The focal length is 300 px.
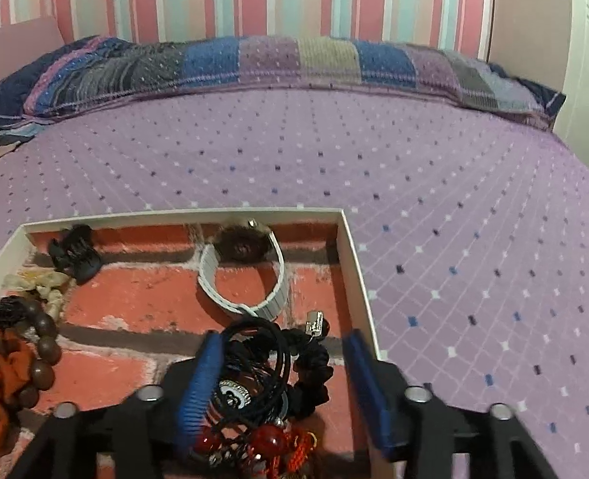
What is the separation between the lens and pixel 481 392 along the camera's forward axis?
151mm

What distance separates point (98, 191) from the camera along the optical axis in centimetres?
32.4

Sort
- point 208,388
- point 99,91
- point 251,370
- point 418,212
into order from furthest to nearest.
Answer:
point 99,91, point 418,212, point 251,370, point 208,388

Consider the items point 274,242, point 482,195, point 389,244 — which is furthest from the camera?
point 482,195

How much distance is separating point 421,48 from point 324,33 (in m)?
0.482

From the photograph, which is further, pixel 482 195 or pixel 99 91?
pixel 99 91

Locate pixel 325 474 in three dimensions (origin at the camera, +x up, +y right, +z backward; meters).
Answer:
(-0.119, 0.018, -0.118)

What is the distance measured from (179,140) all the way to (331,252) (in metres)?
0.338

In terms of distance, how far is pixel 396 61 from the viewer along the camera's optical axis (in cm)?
71.7

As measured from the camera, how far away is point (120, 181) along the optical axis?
34.1 centimetres

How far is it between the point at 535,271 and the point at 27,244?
542mm

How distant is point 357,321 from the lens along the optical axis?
179 millimetres

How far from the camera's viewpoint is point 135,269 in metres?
0.223

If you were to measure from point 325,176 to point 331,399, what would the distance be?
251mm

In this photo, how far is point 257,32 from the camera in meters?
1.148

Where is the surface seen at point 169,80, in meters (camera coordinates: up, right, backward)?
(0.454, -0.343, -0.703)

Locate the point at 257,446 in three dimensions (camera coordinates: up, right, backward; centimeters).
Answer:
(-9.1, -1.5, -10.8)

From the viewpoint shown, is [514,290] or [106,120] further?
[106,120]

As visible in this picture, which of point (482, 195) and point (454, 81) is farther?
point (454, 81)

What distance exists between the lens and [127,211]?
28.5 centimetres

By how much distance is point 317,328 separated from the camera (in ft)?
0.557

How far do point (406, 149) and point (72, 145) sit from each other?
644mm

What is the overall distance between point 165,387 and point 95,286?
7.28 inches
